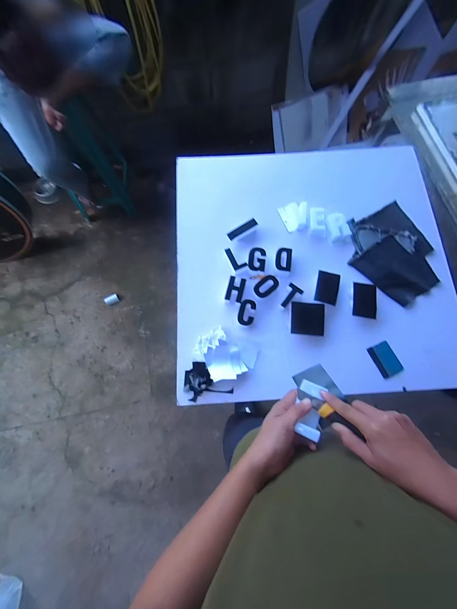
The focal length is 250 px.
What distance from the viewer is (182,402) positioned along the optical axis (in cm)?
69.9

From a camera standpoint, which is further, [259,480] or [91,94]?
[91,94]

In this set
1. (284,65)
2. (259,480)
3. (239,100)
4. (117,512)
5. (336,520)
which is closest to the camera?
(336,520)

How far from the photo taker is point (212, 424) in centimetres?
138.6

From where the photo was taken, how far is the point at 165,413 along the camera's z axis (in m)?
1.363

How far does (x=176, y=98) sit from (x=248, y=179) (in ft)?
3.062

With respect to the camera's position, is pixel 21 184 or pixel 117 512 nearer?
pixel 117 512

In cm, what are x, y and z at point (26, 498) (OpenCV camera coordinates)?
(-100.7, 96.9, 123.0)

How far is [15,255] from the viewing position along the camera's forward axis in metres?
1.584

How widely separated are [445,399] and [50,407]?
2194mm

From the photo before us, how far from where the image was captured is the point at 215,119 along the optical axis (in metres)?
1.622

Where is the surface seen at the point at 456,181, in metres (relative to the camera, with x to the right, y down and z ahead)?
(0.846, -0.457, 0.916)

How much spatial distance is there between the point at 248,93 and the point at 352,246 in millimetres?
1316

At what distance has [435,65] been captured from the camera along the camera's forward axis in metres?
1.567

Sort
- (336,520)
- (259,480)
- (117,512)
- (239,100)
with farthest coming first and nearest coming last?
1. (239,100)
2. (117,512)
3. (259,480)
4. (336,520)

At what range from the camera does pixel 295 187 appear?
103.0 cm

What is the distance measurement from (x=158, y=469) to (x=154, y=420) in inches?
9.23

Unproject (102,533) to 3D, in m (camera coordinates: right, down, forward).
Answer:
(-0.617, 1.120, 1.206)

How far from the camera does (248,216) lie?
0.898 meters

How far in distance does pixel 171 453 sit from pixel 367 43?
2.529 meters

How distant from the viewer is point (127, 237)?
68.85 inches

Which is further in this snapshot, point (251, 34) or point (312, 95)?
point (312, 95)

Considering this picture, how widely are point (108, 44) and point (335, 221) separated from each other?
1.229 m
